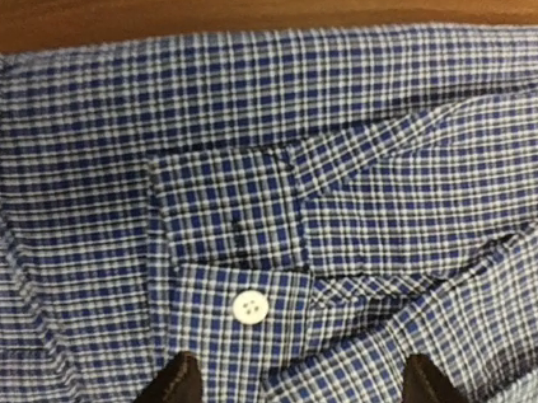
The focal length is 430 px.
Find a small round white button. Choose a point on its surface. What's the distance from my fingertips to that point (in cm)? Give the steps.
Where the fingertips would meet: pixel (301, 375), depth ≈ 9.3 cm
Small round white button: pixel (249, 307), depth ≈ 14.7 cm
Ahead = object depth − fingertip depth = 14.7 − 9.3 = 5.4 cm
Right of the fingertips ≈ -1.8 cm
Down from the fingertips ≈ 0.2 cm
Total distance = √(ahead² + right² + down²) = √(5.4² + (-1.8)² + 0.2²) = 5.7 cm
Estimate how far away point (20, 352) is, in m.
0.138
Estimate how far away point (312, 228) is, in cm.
15.9
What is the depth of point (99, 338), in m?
0.141
